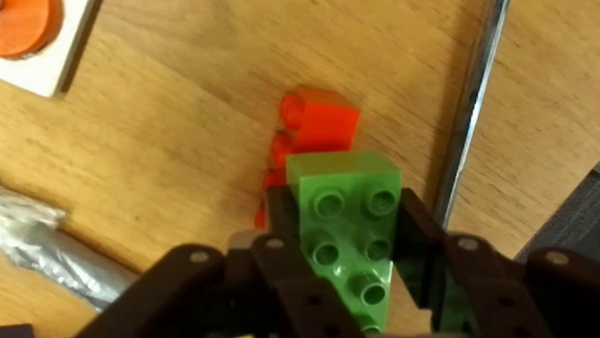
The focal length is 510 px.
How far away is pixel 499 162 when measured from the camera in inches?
8.82

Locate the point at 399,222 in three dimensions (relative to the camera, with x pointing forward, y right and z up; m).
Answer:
(0.165, 0.031, -0.017)

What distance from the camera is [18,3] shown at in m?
0.157

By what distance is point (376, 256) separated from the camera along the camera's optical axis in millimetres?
166

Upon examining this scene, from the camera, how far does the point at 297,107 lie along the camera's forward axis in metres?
0.175

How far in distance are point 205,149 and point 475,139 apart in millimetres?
110

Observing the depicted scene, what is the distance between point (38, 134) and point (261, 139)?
8.9cm

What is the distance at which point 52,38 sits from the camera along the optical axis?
0.555 ft

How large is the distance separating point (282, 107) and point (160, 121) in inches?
1.90

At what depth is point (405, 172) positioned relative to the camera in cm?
22.0

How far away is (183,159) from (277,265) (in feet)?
0.329

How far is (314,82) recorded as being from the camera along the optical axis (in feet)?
0.660

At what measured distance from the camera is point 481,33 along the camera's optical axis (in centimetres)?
20.1

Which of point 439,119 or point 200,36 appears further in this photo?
point 439,119

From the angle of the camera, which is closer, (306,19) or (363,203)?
(363,203)

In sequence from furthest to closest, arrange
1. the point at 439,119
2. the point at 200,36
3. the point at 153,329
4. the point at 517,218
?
the point at 517,218
the point at 439,119
the point at 200,36
the point at 153,329

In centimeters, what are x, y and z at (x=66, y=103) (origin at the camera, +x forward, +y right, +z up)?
(19.1, -9.1, 2.5)
